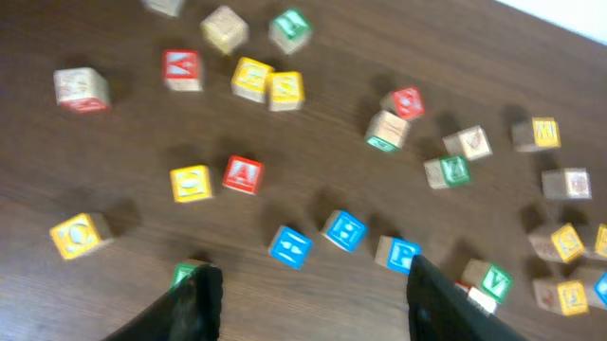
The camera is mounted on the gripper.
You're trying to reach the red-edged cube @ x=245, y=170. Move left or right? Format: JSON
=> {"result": "left"}
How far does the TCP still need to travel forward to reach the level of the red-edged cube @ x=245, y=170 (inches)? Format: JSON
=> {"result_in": 7.7}
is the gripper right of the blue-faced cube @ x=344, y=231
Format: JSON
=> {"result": false}
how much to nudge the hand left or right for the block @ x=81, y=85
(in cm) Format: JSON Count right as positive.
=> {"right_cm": -20.8}
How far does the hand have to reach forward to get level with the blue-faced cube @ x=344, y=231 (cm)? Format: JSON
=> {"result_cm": 17.6}
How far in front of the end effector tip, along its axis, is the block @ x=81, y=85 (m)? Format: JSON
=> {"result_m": 0.220}
